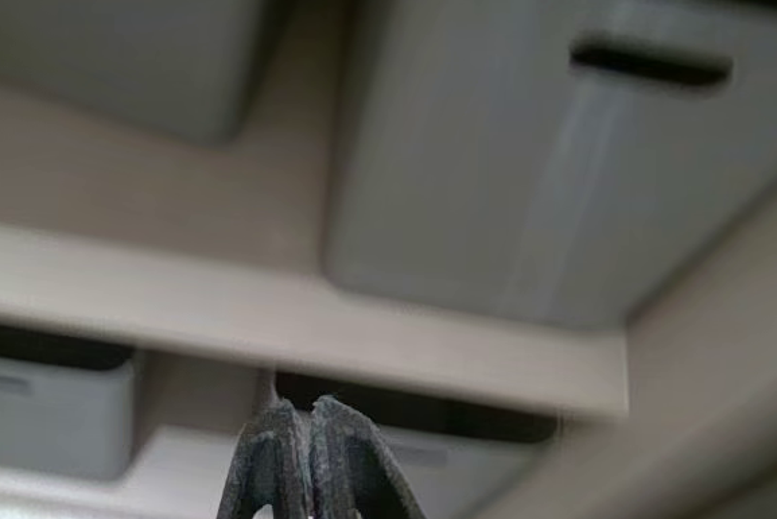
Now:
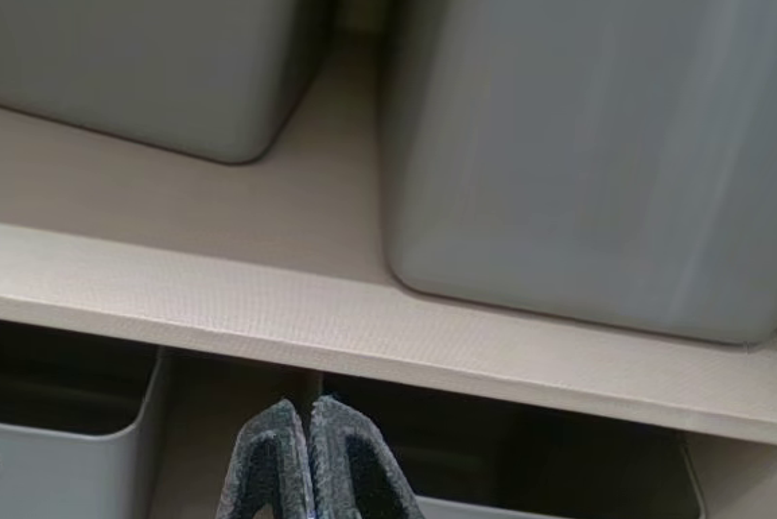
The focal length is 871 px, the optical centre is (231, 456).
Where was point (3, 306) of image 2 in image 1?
[30, 312]
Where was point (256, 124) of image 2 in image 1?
[226, 115]
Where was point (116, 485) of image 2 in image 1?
[121, 396]
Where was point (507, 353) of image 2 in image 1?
[405, 346]
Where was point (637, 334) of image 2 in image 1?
[512, 323]
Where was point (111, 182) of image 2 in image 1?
[107, 175]
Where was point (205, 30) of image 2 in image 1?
[181, 60]
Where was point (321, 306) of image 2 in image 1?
[269, 305]
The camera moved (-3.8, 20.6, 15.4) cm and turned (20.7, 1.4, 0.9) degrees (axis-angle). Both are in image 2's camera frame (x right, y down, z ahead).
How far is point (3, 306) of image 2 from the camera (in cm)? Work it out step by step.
Same point in image 1: (30, 312)
Lens distortion: small
With the camera's turn undone = (30, 312) rotated by (-20.7, -1.4, -0.9) degrees = (6, 634)
Parallax in y = 634 − 306 = 328 px
Pixels from centre = 634 − 456 = 178 px
Depth = (focal length × move down − pixels from centre × move ahead) / parallax = (871 × 20.6 − 178 × 15.4) / 328 = (17942.6 − 2741.2) / 328 = 15201.4 / 328 = 46.3 cm
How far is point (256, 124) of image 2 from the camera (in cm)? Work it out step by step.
Same point in image 1: (226, 115)
Lens distortion: small
With the camera's turn undone = (226, 115) rotated by (-20.7, -1.4, -0.9) degrees = (203, 446)
Parallax in y = 446 − 124 = 322 px
Pixels from centre = 446 − 456 = -10 px
Depth = (focal length × move down − pixels from centre × move ahead) / parallax = (871 × 20.6 − (-10) × 15.4) / 322 = (17942.6 − (-154)) / 322 = 18096.6 / 322 = 56.2 cm
